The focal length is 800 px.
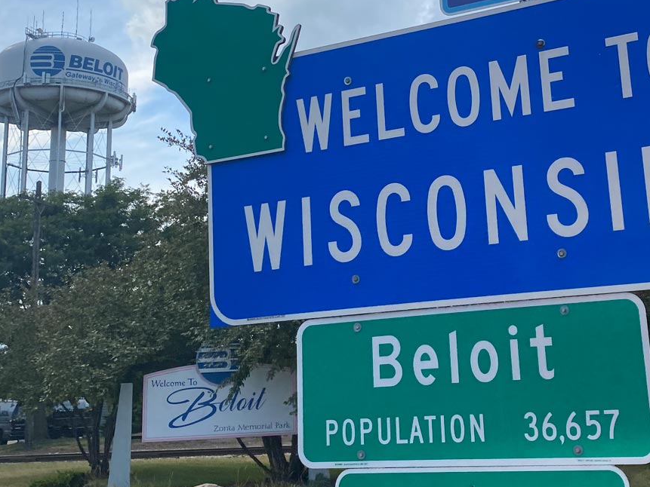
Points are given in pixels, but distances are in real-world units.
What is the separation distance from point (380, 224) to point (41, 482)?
43.2 ft

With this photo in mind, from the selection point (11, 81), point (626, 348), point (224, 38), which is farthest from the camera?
point (11, 81)

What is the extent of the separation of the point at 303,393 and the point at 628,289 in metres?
0.83

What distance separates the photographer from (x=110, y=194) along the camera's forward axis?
122 feet

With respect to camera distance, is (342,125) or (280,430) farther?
(280,430)

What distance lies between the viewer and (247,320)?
7.08 ft

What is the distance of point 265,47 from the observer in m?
2.29

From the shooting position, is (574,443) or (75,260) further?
(75,260)

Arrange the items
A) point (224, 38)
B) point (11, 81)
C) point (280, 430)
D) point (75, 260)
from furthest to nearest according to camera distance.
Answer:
1. point (11, 81)
2. point (75, 260)
3. point (280, 430)
4. point (224, 38)

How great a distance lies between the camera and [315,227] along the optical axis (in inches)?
83.1

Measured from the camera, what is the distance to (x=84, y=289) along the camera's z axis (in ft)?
48.0

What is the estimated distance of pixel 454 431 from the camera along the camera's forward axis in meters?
1.80

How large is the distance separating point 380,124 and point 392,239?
326 millimetres

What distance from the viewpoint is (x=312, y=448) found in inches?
78.0

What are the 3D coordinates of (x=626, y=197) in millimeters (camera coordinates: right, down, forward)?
(674, -103, 1750)

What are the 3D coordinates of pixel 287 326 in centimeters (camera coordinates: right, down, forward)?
(-50, 112, 1087)

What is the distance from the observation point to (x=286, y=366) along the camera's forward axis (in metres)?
11.2

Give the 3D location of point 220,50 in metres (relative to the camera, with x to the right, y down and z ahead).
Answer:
(-0.30, -0.55, 2.34)

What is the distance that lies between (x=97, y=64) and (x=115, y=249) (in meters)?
16.3

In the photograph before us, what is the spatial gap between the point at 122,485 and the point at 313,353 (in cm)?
1158

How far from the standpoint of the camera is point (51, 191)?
1508 inches

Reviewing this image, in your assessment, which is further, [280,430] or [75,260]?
[75,260]

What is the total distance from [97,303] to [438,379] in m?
12.8
